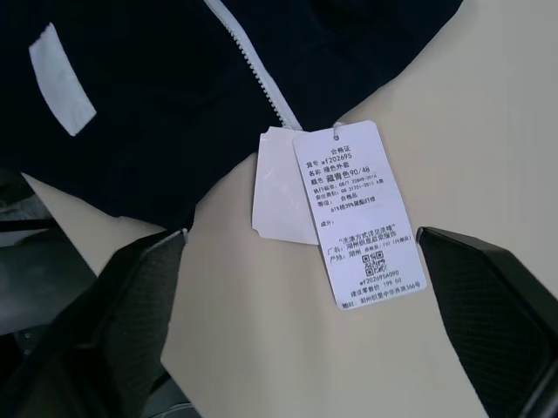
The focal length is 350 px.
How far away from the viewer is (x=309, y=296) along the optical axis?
0.204 m

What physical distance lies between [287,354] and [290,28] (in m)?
0.200

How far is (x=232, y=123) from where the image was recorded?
8.28 inches

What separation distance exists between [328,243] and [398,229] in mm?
43

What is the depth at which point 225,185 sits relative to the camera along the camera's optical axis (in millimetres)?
210

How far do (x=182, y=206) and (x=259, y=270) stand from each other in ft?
0.194

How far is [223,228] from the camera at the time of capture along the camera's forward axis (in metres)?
0.209

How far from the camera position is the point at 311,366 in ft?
0.648

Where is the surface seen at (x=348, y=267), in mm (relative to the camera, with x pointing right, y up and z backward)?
(44, -35, -203)

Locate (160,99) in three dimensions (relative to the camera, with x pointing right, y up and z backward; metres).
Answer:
(-0.070, 0.067, -0.211)

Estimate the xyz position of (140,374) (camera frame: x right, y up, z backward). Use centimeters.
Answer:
(-2.7, -3.4, -6.9)

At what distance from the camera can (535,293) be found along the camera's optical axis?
6.3cm

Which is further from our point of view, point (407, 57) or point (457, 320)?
point (407, 57)

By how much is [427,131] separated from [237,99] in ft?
0.407

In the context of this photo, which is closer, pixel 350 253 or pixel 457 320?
pixel 457 320

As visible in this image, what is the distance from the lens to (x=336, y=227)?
20.6 centimetres

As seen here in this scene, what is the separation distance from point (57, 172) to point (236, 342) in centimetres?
15.0

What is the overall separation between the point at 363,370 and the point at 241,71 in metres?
0.193

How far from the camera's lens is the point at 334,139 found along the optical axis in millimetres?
215

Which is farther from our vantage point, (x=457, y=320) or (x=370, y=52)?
(x=370, y=52)

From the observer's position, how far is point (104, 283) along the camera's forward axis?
0.215 feet
